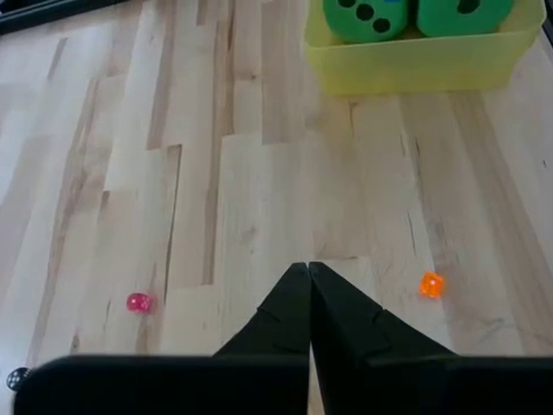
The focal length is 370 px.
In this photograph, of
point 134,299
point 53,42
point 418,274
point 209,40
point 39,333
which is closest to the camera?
point 418,274

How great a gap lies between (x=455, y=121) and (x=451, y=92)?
0.108ft

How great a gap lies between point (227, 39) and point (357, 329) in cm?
45.3

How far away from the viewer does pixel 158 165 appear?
0.391 meters

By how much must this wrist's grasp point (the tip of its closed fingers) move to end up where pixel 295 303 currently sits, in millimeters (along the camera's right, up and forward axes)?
(-6, 0, -32)

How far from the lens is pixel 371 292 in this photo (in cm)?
28.3

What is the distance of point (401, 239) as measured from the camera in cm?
29.5

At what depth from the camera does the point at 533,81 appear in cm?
32.9

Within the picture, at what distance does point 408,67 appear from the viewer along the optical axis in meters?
0.324

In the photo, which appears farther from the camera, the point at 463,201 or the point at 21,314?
the point at 21,314

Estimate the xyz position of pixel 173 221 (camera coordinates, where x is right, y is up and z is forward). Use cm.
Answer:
(-9.8, -1.4, 35.4)

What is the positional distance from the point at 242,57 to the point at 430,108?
21.9 cm

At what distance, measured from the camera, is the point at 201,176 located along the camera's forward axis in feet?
1.215

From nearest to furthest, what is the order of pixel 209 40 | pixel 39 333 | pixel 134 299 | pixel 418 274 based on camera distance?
1. pixel 418 274
2. pixel 134 299
3. pixel 39 333
4. pixel 209 40

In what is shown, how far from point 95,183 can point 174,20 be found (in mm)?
251

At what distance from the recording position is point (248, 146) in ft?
1.222

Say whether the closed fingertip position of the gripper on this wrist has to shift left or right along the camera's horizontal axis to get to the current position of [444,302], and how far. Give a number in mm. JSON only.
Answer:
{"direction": "right", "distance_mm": 111}

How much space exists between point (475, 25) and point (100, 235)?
40.6cm

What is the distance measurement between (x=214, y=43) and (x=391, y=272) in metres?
0.343

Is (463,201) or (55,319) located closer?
(463,201)

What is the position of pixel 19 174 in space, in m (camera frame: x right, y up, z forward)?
(-0.304, 0.039, 0.437)

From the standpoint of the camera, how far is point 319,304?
84mm

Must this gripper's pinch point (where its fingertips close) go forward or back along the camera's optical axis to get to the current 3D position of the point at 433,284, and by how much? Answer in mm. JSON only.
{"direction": "forward", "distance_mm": 155}

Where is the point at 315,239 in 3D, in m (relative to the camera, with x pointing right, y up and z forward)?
(0.032, -0.027, 0.313)

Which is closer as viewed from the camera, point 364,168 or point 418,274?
point 418,274

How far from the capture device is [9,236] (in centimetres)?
39.7

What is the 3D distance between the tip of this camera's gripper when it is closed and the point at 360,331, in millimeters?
44
